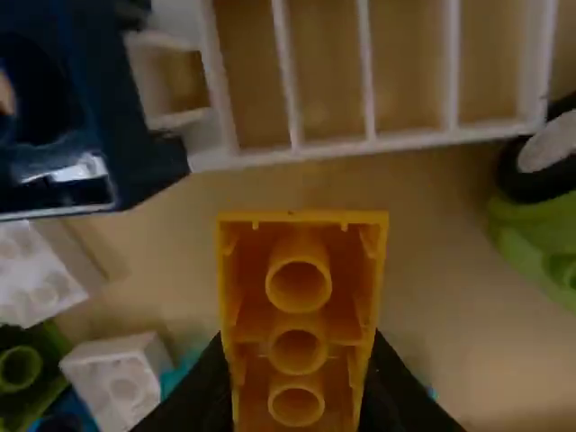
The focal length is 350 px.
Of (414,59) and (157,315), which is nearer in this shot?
(414,59)

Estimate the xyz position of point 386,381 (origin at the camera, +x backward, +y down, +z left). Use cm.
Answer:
(-6.5, 3.0, -1.7)

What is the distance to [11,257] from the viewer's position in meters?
0.105

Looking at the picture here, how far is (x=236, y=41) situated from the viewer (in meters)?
0.085

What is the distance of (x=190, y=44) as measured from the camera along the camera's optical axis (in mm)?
72

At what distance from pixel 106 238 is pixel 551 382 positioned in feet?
0.471

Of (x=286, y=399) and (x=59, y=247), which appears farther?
(x=59, y=247)

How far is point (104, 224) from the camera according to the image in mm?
108

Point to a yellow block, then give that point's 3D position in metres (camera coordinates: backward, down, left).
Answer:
(299, 328), at (-0.072, 0.022, -0.001)

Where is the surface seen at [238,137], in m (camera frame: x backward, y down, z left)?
(-0.092, -0.022, 0.015)

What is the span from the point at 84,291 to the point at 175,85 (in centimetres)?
6.9

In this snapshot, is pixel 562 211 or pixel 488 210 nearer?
pixel 562 211

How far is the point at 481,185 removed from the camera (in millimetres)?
89

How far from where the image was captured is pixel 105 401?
0.399 ft

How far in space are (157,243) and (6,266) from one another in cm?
4.6

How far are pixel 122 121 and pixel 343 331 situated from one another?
0.185ft

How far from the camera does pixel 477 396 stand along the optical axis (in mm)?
111

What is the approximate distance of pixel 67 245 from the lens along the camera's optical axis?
0.108 metres
